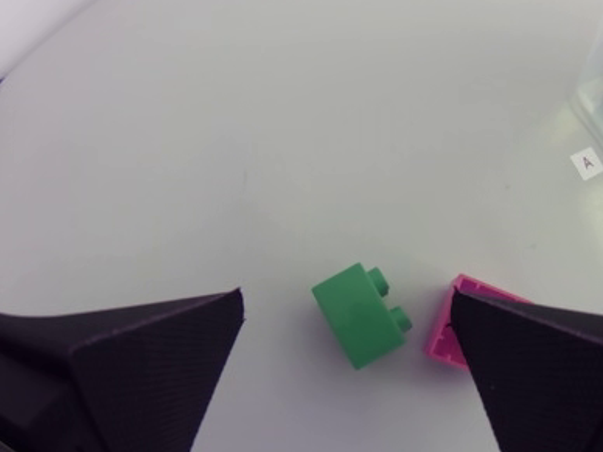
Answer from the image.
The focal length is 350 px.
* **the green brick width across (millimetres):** 20
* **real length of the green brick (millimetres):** 33
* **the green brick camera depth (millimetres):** 116
